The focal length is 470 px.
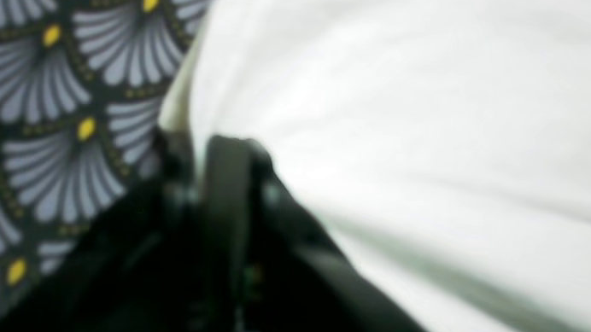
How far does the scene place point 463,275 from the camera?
129mm

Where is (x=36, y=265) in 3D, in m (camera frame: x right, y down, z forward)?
(-0.065, 0.025, 0.106)

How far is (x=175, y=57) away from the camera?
12.6 centimetres

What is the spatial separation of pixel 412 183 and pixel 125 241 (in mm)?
82

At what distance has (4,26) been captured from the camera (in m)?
0.11

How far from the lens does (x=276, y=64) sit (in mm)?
130

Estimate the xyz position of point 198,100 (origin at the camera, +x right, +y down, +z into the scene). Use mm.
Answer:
(-26, -17, 122)

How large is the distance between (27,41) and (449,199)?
0.12 meters

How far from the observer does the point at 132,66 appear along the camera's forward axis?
12.2cm

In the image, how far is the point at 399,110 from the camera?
0.14 m

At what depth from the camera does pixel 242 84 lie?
4.95 inches

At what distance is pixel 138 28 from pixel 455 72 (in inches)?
3.57

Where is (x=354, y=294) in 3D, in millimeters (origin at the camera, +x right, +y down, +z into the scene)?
(9, 20, 73)

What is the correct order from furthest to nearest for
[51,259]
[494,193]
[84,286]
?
[494,193], [51,259], [84,286]

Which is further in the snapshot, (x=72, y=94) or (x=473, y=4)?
(x=473, y=4)

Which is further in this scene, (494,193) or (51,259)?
(494,193)

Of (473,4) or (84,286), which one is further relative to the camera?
(473,4)

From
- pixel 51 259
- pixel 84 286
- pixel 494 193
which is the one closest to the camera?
pixel 84 286

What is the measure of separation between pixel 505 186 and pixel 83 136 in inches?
4.55

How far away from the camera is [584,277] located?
13.9 centimetres

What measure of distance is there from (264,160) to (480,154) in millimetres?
67

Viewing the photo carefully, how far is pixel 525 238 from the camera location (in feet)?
0.45

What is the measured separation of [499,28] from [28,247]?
14.6 centimetres
